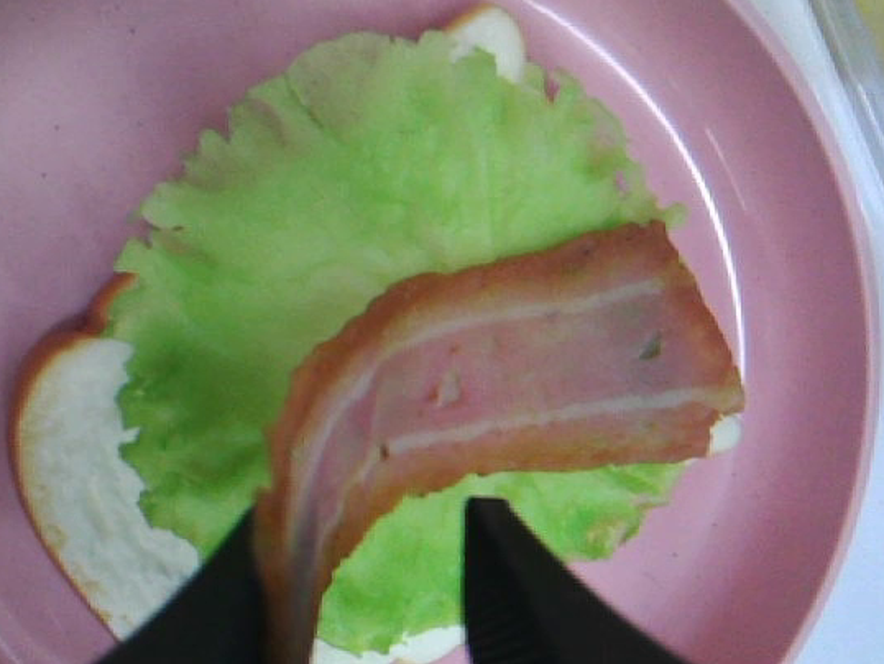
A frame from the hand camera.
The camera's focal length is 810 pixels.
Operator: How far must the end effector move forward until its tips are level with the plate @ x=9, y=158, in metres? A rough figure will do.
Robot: 0.06 metres
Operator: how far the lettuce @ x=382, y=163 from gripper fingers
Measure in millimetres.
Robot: 73 millimetres
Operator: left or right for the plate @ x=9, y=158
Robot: left
